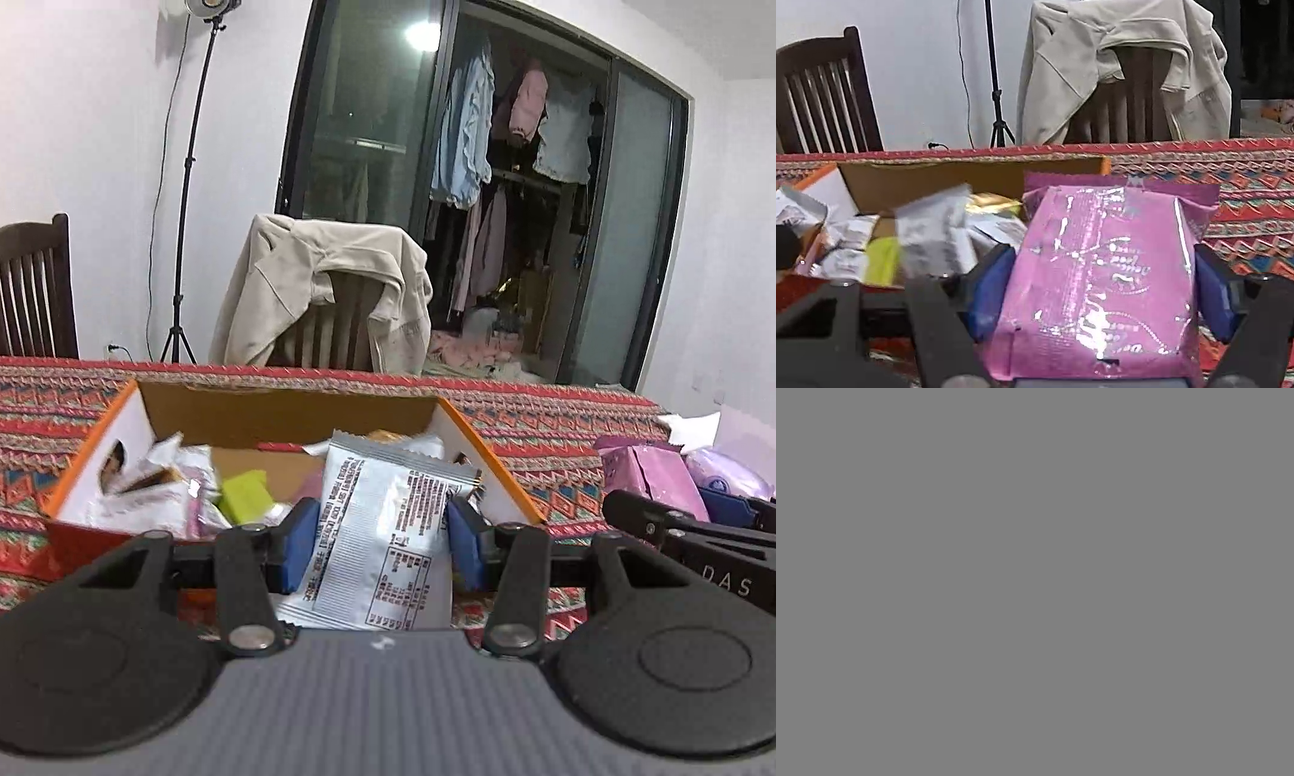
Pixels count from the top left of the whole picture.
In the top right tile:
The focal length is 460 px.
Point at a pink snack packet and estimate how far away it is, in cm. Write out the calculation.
Pixel: (1102, 274)
Opposite edges: (1008, 282), (1194, 282)
Size in pixels = 1194 - 1008 = 186 px
Real size ≈ 4.9 cm
Depth = focal length · real size / size in pixels = 460 · 4.9 / 186 = 12.1 cm
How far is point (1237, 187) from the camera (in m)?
0.522
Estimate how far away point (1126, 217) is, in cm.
13.8
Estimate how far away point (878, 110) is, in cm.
131.9
